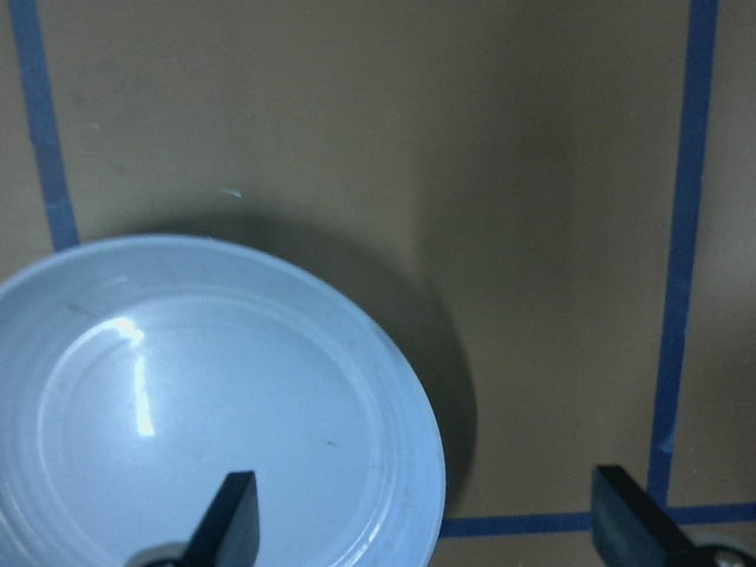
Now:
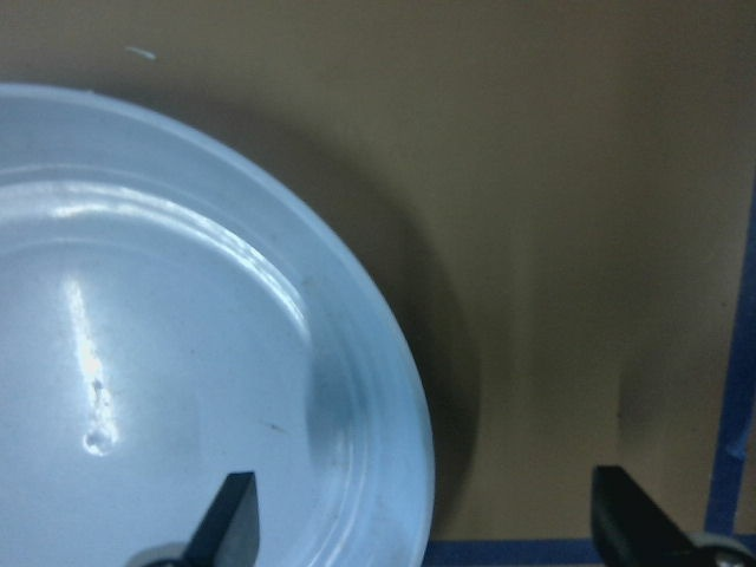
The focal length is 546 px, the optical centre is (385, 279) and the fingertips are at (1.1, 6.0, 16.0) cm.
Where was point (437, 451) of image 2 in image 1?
[446, 458]
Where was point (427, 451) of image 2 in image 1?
[439, 458]
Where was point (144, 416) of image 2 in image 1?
[237, 437]
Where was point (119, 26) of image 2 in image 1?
[215, 175]
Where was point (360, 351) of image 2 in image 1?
[391, 390]
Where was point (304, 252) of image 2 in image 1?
[348, 325]
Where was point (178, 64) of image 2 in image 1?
[256, 198]
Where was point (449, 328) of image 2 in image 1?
[455, 372]
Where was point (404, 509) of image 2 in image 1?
[425, 498]
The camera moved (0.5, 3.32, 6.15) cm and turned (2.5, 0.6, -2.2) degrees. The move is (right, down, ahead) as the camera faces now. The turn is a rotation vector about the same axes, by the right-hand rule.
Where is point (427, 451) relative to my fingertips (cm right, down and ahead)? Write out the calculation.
Match in image 1: (439, 458)
Lens distortion: small
Without the rotation = (439, 458) rotated by (-2.5, -0.6, 2.2) degrees = (427, 486)
Disparity in y = 486 − 451 = 35 px
Pixels from centre = 486 − 279 = 207 px
Depth = (focal length × move down − pixels from centre × move ahead) ÷ disparity = (546 × 3.32 − 207 × 6.15) ÷ 35 = (1812.72 − 1273.05) ÷ 35 = 539.67 ÷ 35 = 15.4 cm
Right of the camera = (x − centre x) × depth ÷ focal length = (427 − 385) × 15.4 ÷ 546 = 1.2 cm
Down from the camera = (y − centre y) × depth ÷ focal length = (451 − 279) × 15.4 ÷ 546 = 4.9 cm
From the fingertips = (right, down, depth) − fingertips = (1.2, 4.9, 15.4) − (1.1, 6.0, 16.0) = (0.1, -1.1, -0.6) cm
Between the fingers? maybe
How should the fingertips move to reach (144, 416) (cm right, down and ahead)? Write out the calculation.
Match in image 1: (237, 437)
Lens distortion: small
Without the rotation = (237, 437) rotated by (-2.5, -0.6, 2.2) degrees = (222, 458)
Disparity in x = 222 − 144 = 78 px
Pixels from centre = 222 − 385 = -163 px
Depth = (focal length × move right − pixels from centre × move ahead) ÷ disparity = (546 × 0.5 − (-163) × 6.15) ÷ 78 = (273 − (-1002.45)) ÷ 78 = 1275.45 ÷ 78 = 16.4 cm
Right of the camera = (x − centre x) × depth ÷ focal length = (144 − 385) × 16.4 ÷ 546 = -7.2 cm
Down from the camera = (y − centre y) × depth ÷ focal length = (416 − 279) × 16.4 ÷ 546 = 4.1 cm
From the fingertips = (right, down, depth) − fingertips = (-7.2, 4.1, 16.4) − (1.1, 6.0, 16.0) = (-8.3, -1.9, 0.4) cm
Between the fingers? no
